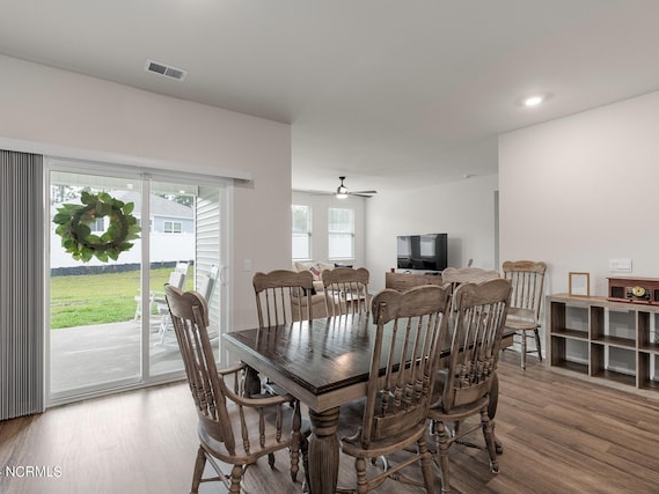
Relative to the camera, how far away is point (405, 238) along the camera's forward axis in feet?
27.0

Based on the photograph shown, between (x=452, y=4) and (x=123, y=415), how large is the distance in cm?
360

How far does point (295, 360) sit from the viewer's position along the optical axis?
5.53ft

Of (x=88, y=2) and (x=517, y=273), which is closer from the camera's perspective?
(x=88, y=2)

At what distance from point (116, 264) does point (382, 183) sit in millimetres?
5707

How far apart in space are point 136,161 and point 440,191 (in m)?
6.27

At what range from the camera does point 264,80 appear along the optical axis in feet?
9.88

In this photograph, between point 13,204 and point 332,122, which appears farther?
point 332,122

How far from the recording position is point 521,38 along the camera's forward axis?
7.91 feet

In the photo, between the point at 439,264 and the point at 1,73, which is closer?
the point at 1,73

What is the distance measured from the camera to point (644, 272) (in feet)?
10.8

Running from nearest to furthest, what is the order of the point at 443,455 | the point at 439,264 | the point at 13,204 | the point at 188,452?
the point at 443,455, the point at 188,452, the point at 13,204, the point at 439,264

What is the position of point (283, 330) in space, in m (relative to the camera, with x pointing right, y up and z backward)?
(-0.30, -0.54, -2.31)

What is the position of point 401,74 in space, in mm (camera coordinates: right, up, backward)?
(595, 1428, -2924)

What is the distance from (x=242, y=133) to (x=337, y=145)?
5.20 feet

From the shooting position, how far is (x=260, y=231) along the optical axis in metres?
3.85

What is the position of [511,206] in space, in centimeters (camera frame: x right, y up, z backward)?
(220, 49, -427)

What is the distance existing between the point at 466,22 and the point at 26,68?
322cm

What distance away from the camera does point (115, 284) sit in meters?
3.22

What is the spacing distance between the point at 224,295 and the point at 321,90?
2231mm

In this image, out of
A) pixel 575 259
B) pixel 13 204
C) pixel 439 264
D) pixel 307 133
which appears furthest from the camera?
pixel 439 264

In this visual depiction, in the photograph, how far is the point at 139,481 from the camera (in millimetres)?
1926

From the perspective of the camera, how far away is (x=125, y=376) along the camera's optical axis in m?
3.23
